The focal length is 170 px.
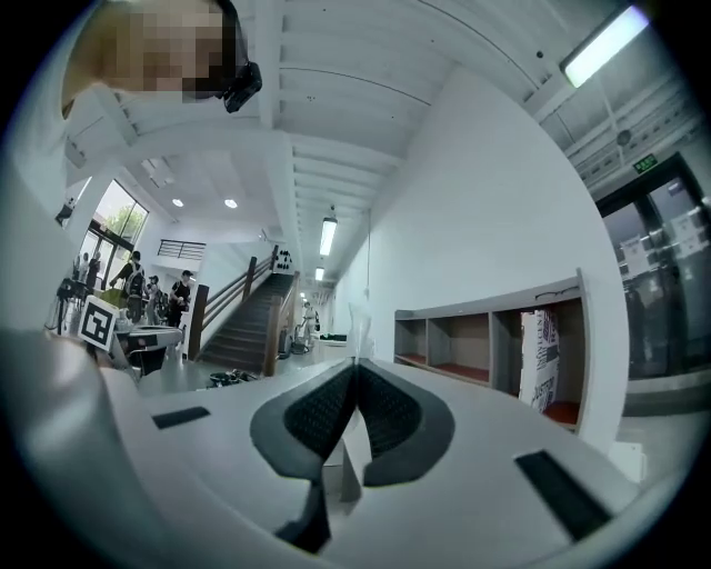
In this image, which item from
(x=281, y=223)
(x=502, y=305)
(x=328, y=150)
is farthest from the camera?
(x=281, y=223)

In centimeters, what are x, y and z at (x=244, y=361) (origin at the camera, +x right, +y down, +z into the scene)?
(-194.4, 141.7, 237.2)

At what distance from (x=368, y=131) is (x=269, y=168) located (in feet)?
3.635

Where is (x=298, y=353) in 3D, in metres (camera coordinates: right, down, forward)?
(-1.696, 2.105, 4.318)

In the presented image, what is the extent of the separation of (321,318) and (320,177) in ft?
13.600

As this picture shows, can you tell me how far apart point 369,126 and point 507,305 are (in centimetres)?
174.2

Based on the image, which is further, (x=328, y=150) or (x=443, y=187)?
(x=328, y=150)

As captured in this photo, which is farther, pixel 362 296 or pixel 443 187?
pixel 362 296

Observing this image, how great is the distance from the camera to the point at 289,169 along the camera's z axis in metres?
1.654

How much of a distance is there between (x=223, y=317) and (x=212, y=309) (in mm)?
699

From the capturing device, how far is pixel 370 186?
2025 mm

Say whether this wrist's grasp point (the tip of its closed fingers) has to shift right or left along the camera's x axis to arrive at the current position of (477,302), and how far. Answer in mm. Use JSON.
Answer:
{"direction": "right", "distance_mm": 459}

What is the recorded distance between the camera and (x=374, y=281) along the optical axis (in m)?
1.879

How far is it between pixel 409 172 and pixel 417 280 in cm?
96.6

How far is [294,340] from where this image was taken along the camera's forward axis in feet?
14.967

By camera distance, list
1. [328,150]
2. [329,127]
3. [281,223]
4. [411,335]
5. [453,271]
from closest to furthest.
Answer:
1. [453,271]
2. [411,335]
3. [329,127]
4. [328,150]
5. [281,223]

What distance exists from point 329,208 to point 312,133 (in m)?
1.329

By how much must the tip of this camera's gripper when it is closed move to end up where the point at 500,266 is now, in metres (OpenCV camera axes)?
(0.536, -0.101, 0.411)

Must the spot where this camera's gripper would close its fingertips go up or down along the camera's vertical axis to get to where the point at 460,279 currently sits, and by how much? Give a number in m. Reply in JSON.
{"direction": "up", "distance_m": 0.050}

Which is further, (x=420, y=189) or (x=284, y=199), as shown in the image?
(x=284, y=199)

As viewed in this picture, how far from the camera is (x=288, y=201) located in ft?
6.852

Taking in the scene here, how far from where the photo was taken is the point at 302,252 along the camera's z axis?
13.572 feet

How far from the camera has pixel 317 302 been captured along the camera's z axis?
16.785 feet

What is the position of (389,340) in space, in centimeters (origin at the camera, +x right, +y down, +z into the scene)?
(25.6, 51.8, 134.4)

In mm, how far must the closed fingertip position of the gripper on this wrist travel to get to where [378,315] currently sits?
1597

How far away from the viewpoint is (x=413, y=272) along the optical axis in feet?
3.675

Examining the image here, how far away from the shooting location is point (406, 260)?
1.249 meters
